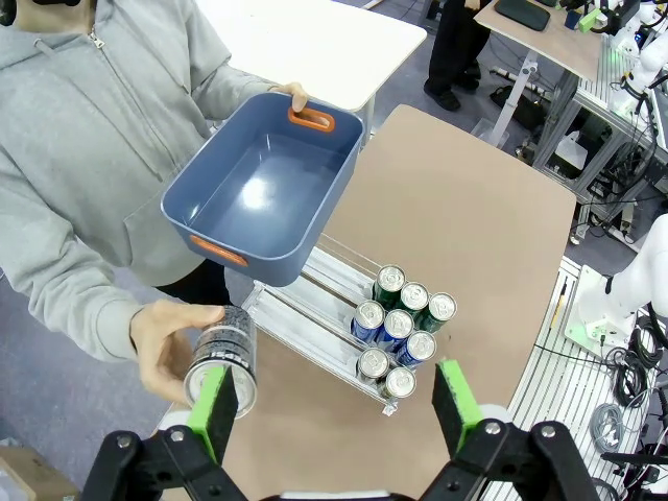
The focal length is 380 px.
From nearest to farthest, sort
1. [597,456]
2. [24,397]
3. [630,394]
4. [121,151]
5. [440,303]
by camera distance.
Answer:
[121,151]
[440,303]
[597,456]
[630,394]
[24,397]

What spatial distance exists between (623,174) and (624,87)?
0.731 m

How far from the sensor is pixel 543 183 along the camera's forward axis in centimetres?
94.1

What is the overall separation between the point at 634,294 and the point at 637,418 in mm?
419

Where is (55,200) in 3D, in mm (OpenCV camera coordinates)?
(-402, -75, 431)

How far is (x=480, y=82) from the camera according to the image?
2413mm

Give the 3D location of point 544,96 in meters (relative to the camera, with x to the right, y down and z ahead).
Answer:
(1.539, -1.151, 2.303)

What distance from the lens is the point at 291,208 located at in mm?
590

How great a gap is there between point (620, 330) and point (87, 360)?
2187mm

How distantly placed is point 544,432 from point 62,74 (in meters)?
0.588

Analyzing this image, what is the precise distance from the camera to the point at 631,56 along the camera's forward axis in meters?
1.566

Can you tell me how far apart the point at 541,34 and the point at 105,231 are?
1804 mm

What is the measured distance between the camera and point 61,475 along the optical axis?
125.5cm

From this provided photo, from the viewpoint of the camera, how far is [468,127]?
220.6 cm

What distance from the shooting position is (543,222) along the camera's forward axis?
0.884 metres

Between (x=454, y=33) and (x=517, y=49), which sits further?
(x=517, y=49)

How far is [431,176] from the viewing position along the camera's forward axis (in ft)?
3.068

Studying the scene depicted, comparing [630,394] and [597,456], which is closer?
[597,456]

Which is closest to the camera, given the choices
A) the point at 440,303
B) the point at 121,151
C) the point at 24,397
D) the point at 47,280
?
the point at 47,280

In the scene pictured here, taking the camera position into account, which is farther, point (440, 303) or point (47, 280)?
point (440, 303)

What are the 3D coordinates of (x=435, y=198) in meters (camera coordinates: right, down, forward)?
(0.249, -0.134, 0.905)

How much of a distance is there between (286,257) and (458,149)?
0.719 meters

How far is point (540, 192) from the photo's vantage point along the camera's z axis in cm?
92.7
